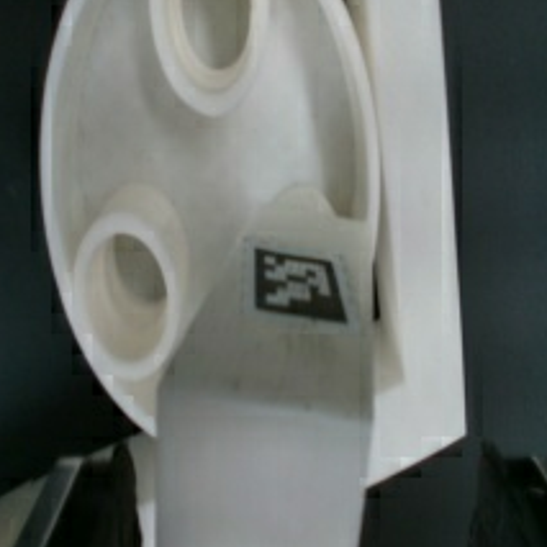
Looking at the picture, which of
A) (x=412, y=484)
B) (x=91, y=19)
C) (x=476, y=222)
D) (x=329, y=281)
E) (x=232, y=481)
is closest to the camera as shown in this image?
(x=232, y=481)

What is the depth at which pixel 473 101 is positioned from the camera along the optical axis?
0.148 m

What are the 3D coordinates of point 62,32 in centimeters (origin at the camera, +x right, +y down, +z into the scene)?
(-5.7, -3.7, 11.1)

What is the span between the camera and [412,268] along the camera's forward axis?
5.10 inches

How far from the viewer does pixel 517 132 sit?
0.152 metres

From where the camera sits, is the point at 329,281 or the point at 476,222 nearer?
the point at 329,281

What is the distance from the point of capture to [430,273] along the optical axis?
0.130m

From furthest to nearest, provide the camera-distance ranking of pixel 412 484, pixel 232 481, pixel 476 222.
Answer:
pixel 412 484 → pixel 476 222 → pixel 232 481

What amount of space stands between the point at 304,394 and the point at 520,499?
0.039 metres

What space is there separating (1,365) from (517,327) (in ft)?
0.684

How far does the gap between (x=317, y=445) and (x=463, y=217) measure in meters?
0.116

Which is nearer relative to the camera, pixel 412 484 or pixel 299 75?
pixel 299 75

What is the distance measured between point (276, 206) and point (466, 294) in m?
0.084

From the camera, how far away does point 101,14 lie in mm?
123

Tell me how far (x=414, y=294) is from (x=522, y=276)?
0.210 ft

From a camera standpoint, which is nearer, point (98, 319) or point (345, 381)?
point (345, 381)

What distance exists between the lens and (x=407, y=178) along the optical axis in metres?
0.123

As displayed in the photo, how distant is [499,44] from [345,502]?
0.123m

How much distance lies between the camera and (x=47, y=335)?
15.9 centimetres

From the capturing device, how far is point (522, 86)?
14.8 centimetres

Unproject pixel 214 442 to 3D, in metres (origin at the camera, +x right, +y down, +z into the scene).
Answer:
(-0.009, 0.015, 0.065)

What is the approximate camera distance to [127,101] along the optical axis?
0.134 metres

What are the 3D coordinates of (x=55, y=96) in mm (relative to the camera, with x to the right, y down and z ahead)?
(-61, -28, 115)
